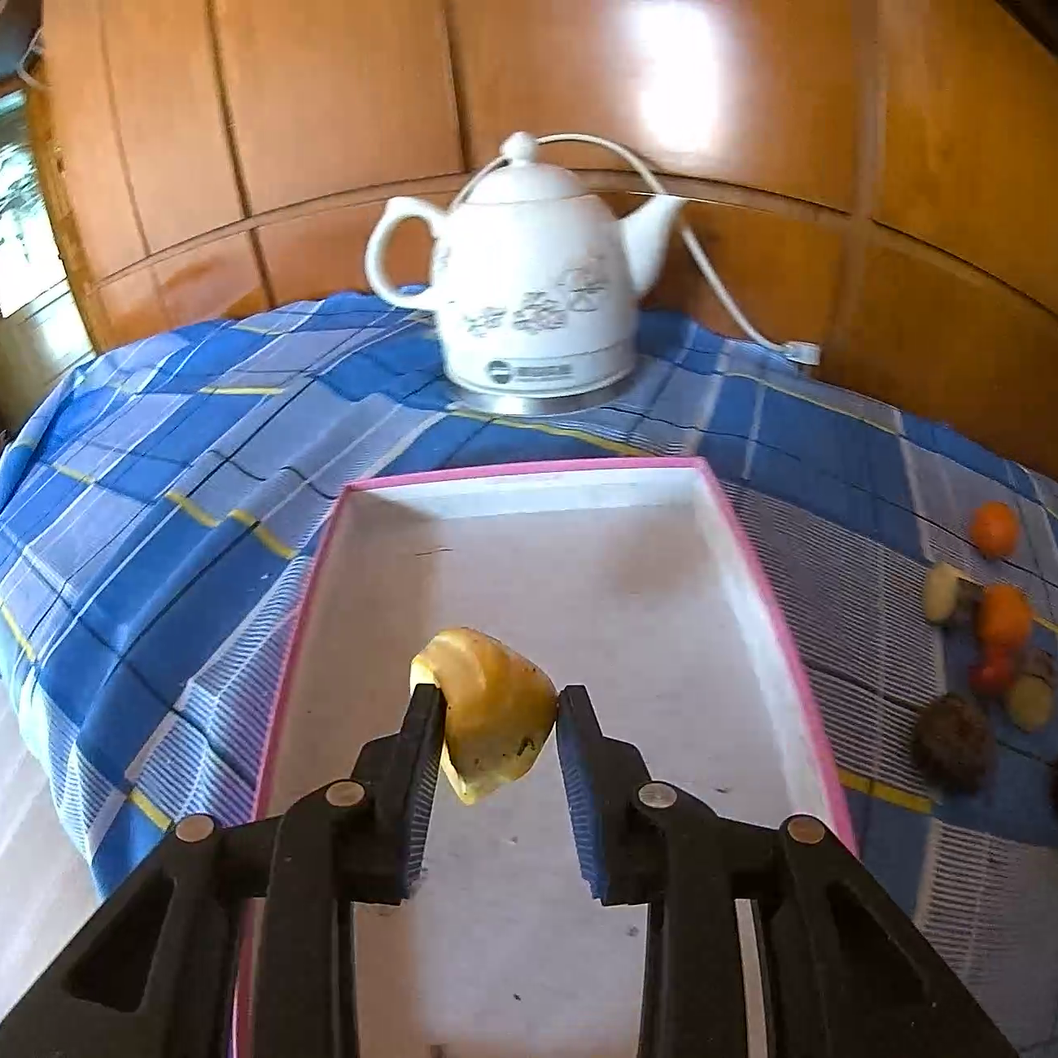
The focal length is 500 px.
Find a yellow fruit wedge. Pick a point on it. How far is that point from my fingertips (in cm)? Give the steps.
Where the fingertips would meet: pixel (495, 698), depth ≈ 13.1 cm
Yellow fruit wedge: pixel (501, 703), depth ≈ 10.8 cm
Forward = object depth - fingertip depth = 10.8 - 13.1 = -2.3 cm
Right of the fingertips ≈ 0.1 cm
Down from the fingertips ≈ -0.5 cm
Total distance = √(forward² + right² + down²) = √((-2.3)² + 0.1² + (-0.5)²) = 2.4 cm
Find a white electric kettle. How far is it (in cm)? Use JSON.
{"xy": [538, 277], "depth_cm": 26.5}
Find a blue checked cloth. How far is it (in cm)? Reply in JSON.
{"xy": [144, 534], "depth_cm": 27.1}
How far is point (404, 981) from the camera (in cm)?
11.7
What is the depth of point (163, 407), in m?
0.451
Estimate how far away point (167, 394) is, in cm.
47.8
